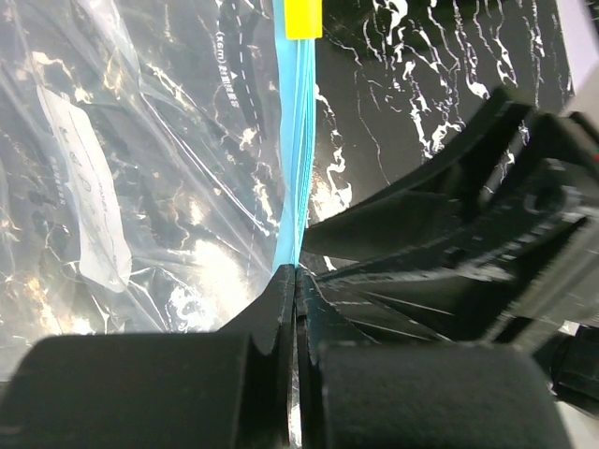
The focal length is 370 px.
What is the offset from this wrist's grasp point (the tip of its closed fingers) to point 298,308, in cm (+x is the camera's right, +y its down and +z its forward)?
(0.1, 0.4, -4.5)

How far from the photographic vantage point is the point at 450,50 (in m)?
0.397

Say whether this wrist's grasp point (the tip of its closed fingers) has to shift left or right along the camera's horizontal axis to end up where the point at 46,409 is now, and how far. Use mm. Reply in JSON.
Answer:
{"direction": "left", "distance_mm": 20}

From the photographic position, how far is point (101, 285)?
0.889 ft

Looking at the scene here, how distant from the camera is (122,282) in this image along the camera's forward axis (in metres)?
0.277

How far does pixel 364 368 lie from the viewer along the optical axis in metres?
0.033

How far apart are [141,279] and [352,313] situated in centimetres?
18.7

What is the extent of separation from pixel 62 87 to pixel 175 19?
0.097 meters

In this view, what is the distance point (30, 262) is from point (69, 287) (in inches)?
1.19

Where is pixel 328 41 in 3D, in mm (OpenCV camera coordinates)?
(25, -171, 333)

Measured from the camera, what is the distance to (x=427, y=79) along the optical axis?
0.386 meters

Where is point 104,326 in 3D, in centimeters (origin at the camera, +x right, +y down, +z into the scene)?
(-14.9, 7.5, 27.4)

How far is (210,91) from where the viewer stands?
0.960 ft

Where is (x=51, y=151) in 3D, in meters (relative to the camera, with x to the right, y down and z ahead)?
(-0.173, -0.053, 0.250)

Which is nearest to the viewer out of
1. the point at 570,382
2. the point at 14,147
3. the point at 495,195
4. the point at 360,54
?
the point at 495,195

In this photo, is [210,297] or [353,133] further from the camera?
[353,133]

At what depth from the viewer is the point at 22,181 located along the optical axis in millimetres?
245

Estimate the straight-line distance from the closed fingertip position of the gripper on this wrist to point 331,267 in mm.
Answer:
209

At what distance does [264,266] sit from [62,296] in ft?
0.508

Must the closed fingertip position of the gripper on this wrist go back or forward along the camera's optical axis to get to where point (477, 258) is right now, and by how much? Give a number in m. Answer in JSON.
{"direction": "back", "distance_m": 0.027}

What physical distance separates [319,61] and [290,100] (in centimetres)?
23.9

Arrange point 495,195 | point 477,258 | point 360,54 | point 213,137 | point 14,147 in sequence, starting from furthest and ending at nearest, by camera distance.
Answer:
point 360,54, point 213,137, point 14,147, point 495,195, point 477,258

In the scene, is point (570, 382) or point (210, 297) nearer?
point (210, 297)

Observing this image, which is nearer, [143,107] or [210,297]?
[143,107]

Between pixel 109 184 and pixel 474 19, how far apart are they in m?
0.419

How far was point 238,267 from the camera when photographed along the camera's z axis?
1.034ft

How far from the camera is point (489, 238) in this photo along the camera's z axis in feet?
0.398
